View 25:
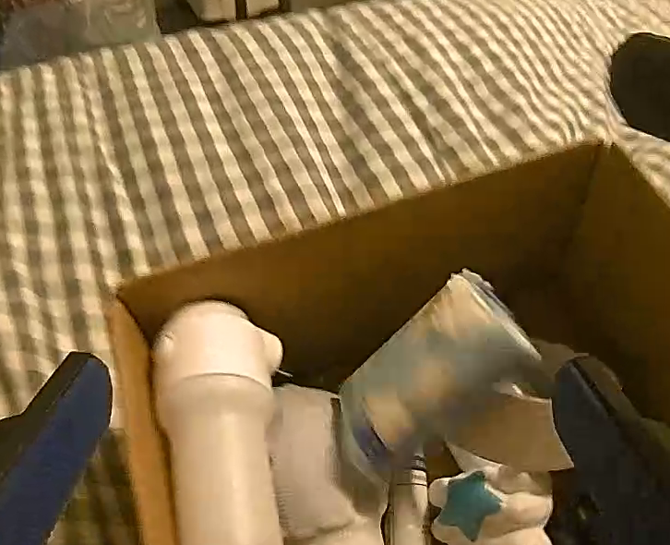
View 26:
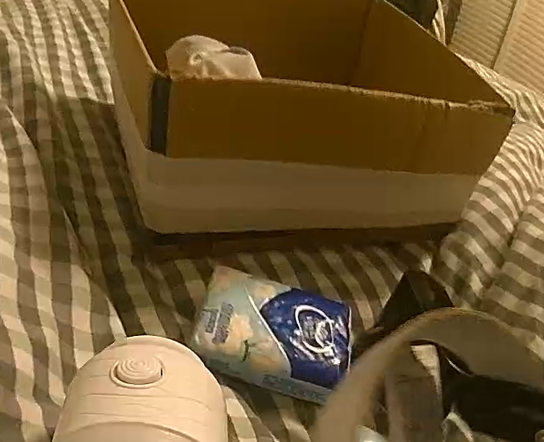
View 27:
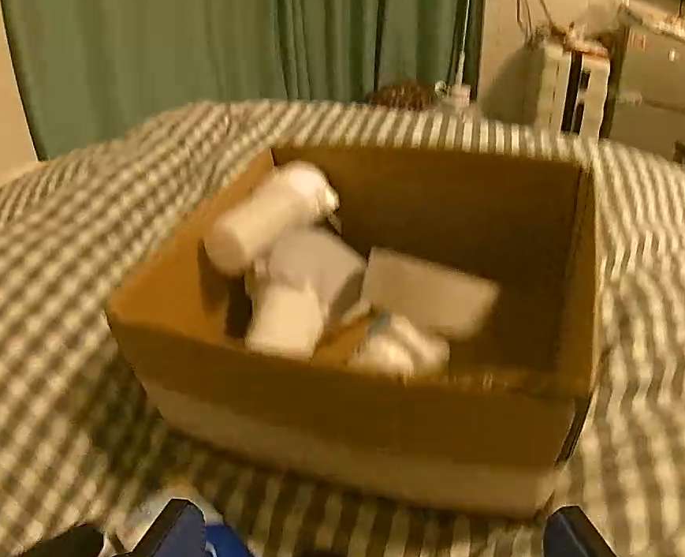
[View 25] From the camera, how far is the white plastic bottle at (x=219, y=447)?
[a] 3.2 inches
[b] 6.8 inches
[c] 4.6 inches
b
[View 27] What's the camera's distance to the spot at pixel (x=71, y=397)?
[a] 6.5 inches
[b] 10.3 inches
b
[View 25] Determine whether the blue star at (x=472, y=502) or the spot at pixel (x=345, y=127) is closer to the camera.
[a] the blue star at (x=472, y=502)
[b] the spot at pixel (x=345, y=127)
a
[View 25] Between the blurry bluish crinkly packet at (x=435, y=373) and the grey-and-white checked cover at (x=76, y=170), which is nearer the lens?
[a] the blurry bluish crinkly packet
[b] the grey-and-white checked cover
a
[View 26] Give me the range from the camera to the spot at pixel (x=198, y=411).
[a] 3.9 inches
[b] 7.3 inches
a
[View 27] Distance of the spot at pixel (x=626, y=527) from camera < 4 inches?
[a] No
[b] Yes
a
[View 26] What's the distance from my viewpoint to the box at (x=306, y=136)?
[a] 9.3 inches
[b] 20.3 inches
a
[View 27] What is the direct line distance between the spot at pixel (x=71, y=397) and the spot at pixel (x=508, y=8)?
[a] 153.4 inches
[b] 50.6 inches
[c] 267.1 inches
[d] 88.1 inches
d
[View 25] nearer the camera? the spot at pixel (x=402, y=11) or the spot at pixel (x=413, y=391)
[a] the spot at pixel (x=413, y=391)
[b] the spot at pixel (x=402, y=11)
a
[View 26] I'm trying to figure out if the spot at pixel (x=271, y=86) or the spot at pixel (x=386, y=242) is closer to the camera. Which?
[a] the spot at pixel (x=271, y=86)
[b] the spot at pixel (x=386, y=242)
a
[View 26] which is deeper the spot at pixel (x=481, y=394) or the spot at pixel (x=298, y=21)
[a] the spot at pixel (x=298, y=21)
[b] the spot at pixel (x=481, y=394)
a
